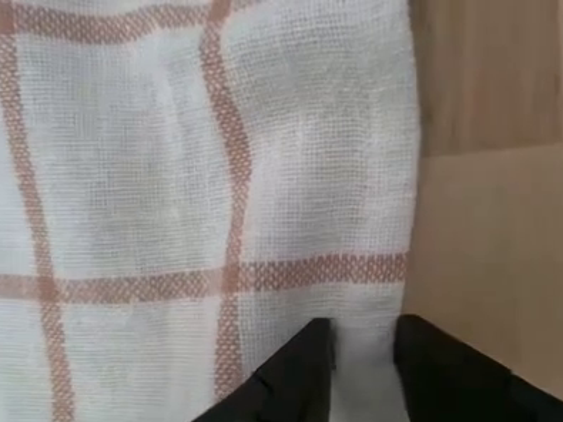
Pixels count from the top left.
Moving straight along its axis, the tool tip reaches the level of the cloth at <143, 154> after 0.024 m.
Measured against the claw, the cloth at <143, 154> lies left.
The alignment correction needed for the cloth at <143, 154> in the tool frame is 0.058 m to the left and 0.041 m up.
